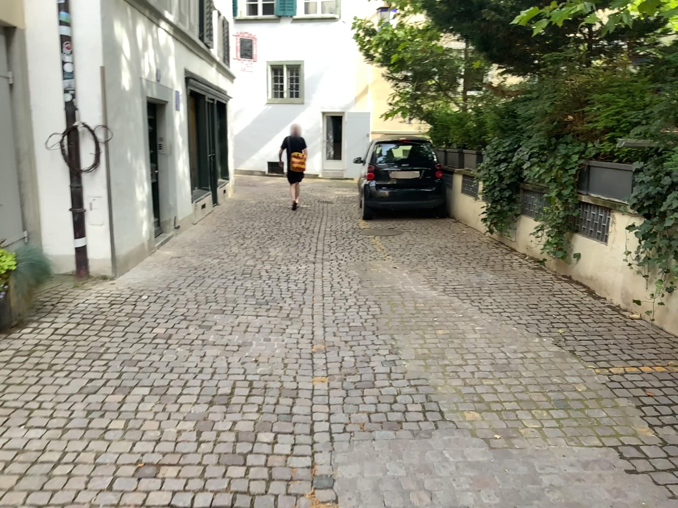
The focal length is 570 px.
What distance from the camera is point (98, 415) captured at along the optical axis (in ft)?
9.81

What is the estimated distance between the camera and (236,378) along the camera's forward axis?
11.5 ft

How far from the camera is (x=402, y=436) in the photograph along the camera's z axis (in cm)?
286

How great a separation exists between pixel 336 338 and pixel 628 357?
2017 millimetres

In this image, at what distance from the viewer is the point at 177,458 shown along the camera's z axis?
2.62 m

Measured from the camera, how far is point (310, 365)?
12.3ft

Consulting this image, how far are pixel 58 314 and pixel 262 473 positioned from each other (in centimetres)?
280

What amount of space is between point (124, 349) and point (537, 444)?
2.70 m

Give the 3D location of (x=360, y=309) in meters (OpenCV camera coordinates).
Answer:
(0.23, 0.48, 4.97)

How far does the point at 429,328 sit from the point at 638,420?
1.72 metres

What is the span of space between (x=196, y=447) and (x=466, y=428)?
136 centimetres

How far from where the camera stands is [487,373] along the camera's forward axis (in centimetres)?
360

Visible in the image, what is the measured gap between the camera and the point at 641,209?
4.44 m

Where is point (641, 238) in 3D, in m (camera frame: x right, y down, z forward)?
(2.40, -0.13, 4.42)

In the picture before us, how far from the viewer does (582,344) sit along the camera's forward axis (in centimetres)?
410

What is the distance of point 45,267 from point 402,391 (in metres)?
2.96

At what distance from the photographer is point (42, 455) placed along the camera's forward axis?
2.61 m

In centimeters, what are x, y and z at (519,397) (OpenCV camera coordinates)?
(107, 82, 327)
